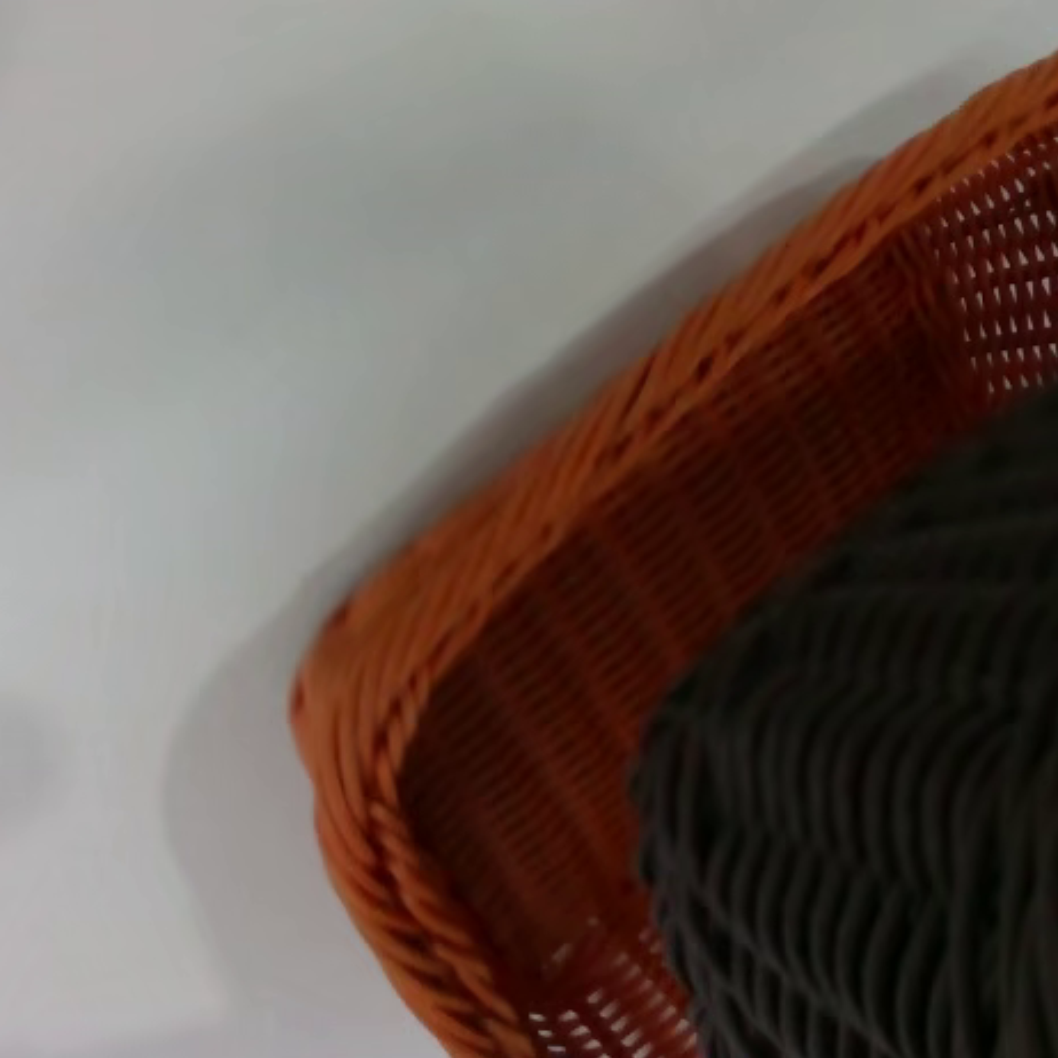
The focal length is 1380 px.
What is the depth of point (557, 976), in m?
0.382
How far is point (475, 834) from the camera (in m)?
0.356
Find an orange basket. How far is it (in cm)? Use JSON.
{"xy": [662, 543], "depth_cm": 38.0}
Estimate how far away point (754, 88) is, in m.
0.385
